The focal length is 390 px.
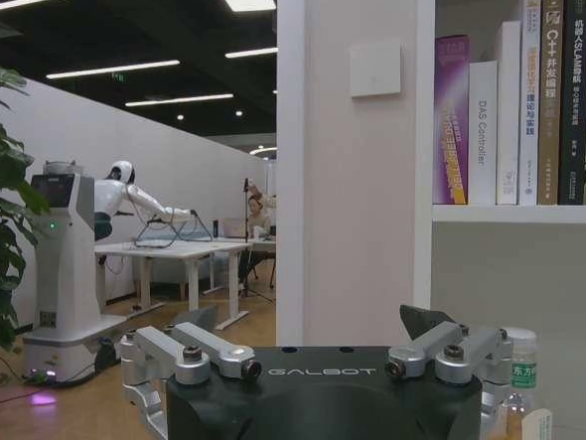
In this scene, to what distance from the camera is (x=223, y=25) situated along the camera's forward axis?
5926 millimetres

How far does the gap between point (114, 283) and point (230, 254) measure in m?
1.523

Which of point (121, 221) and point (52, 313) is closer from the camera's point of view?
point (52, 313)

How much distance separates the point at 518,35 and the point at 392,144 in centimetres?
25.3

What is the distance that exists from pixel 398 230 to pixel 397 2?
38.6 cm

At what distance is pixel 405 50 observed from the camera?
25.78 inches

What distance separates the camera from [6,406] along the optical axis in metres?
2.070

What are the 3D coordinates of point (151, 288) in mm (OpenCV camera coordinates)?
(-1689, 816, 4594)

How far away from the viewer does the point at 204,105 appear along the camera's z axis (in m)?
6.846

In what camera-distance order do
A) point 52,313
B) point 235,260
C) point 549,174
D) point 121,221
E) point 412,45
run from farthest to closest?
point 121,221
point 235,260
point 52,313
point 412,45
point 549,174

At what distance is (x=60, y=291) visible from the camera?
2254 millimetres

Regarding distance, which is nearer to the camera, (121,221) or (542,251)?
(542,251)

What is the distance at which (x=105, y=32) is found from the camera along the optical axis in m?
6.123

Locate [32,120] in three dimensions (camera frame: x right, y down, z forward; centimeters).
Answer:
(-231.2, -88.0, 340.2)

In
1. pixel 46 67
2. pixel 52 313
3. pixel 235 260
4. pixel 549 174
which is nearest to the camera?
pixel 549 174

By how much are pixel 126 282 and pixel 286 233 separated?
13.315ft

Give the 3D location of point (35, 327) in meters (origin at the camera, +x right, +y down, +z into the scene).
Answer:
(-1.556, 0.648, 2.309)

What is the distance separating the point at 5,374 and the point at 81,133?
238.5 cm

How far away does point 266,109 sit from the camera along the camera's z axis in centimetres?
683.3

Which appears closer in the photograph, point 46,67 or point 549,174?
point 549,174

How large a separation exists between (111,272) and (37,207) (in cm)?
221.0

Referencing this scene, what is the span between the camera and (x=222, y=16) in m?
5.678

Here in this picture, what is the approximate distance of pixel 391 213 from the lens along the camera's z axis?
67.0 centimetres
